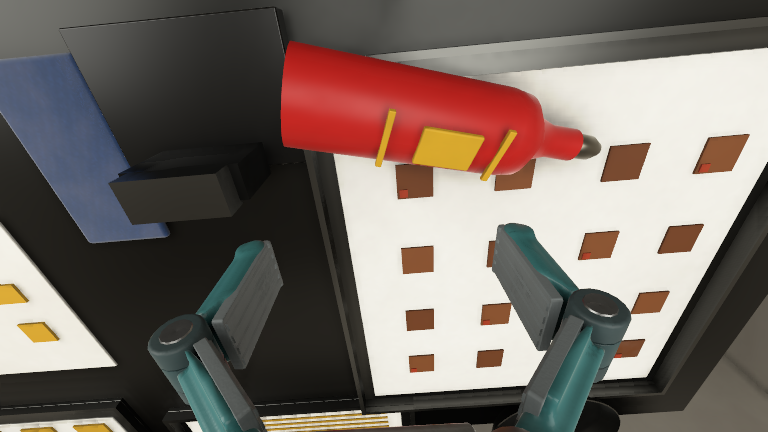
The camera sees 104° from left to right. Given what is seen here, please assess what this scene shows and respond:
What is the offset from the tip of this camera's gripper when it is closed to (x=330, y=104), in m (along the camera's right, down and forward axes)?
(-0.044, -0.108, 0.113)

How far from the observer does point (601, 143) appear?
379 mm

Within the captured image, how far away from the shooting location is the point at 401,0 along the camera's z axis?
31.7 centimetres

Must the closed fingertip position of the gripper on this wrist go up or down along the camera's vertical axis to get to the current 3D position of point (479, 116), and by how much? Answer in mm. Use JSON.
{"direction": "up", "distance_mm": 107}

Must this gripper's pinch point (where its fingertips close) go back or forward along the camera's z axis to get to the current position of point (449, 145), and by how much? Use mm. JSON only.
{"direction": "forward", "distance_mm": 142}

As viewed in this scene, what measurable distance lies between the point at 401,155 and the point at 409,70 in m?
0.07

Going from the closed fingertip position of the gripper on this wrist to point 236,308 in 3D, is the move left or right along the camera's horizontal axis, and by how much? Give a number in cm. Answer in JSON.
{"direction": "left", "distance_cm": 4.9}

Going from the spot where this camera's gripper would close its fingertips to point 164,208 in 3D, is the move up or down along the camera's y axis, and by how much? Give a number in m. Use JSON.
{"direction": "up", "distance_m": 0.024}

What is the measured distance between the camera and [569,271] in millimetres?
480

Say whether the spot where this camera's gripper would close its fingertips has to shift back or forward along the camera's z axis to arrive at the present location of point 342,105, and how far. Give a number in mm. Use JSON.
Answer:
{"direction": "forward", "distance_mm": 115}

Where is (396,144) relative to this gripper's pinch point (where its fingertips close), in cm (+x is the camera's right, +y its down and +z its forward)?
(1.1, -8.2, 14.1)

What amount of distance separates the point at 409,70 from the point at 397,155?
75 mm

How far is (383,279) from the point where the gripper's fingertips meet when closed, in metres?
0.35

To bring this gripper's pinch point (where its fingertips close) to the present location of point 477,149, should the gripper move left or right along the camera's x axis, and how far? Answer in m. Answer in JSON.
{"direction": "right", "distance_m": 0.086}

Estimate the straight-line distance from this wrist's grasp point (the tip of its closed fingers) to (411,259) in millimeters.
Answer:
329

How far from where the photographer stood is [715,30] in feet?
0.99

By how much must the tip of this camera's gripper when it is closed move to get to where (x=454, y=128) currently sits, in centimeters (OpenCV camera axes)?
(6.3, -9.5, 13.7)

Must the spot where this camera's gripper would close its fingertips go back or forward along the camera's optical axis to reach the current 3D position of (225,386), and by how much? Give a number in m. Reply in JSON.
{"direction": "back", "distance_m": 0.062}

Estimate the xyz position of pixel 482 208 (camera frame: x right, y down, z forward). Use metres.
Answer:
(0.136, -0.010, 0.421)

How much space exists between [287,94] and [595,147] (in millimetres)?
328
